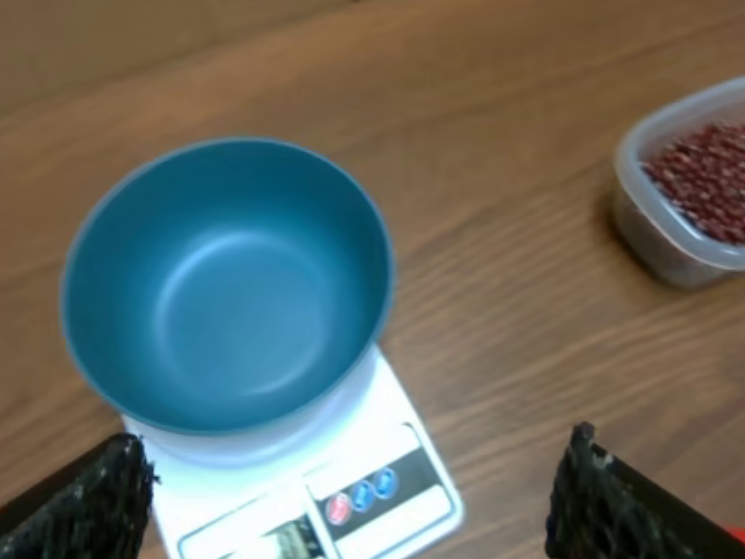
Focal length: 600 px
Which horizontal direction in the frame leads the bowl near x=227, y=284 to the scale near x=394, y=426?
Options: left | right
right
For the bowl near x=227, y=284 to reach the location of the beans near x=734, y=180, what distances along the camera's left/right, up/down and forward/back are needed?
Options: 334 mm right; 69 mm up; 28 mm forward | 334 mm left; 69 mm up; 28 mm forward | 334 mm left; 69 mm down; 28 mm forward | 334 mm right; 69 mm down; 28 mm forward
334 mm right; 69 mm up; 28 mm forward
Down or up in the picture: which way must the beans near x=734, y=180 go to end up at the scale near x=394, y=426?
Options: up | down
down
